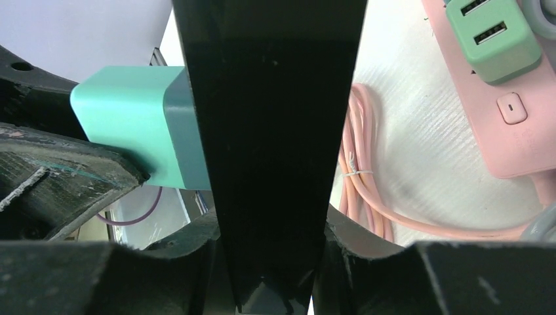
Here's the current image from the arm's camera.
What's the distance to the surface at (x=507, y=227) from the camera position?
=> 18.1 cm.
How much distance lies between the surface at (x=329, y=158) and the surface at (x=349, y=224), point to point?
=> 3.6 cm.
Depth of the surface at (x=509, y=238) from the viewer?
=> 17.6 cm.
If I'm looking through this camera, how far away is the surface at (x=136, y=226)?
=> 74.5 cm.
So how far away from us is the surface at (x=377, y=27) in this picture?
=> 26.1 cm.
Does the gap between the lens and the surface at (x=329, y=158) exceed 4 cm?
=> Yes.
